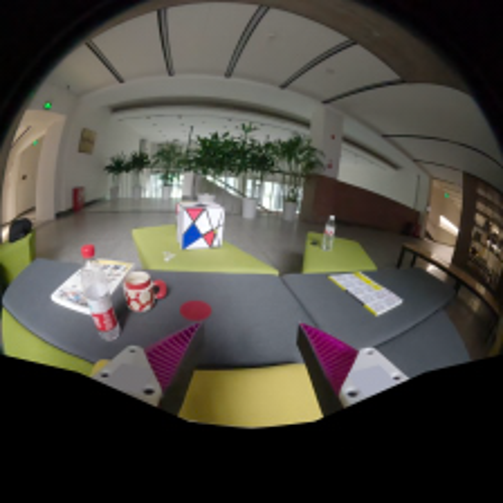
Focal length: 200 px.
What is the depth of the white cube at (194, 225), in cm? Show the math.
True size ≈ 22.1 cm
Edges: (178, 225), (223, 225)
Size in pixels = 223 - 178 = 45 px
Depth = focal length × true size / size in pixels = 200 × 22.1 / 45 = 98.2 cm
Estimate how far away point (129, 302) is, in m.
0.448
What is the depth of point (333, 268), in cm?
95.2
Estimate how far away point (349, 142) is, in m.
5.457
